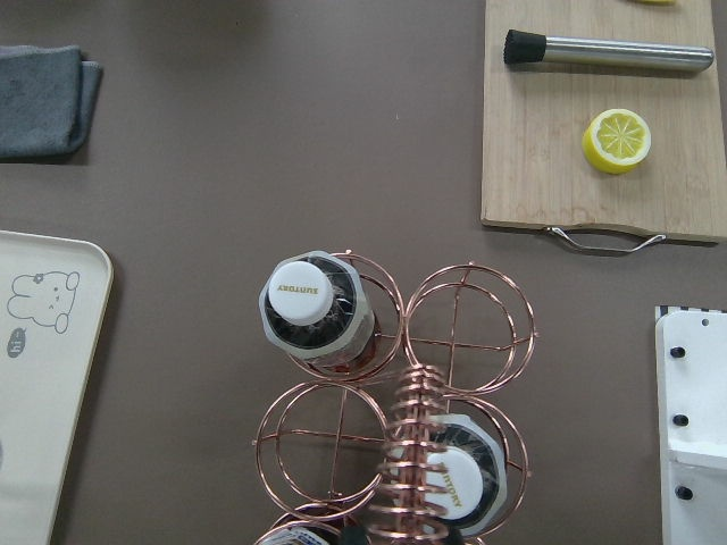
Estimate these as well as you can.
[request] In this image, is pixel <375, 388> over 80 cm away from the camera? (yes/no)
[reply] no
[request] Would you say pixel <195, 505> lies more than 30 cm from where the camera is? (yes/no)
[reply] yes
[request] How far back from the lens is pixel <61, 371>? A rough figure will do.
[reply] I'd estimate 49 cm.
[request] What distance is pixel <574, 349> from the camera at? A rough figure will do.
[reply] About 50 cm from the camera.
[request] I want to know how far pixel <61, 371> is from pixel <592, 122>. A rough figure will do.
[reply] ~56 cm
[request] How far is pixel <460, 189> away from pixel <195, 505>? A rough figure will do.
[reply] Around 39 cm, point to point.
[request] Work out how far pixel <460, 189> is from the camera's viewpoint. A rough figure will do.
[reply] Estimated at 53 cm.
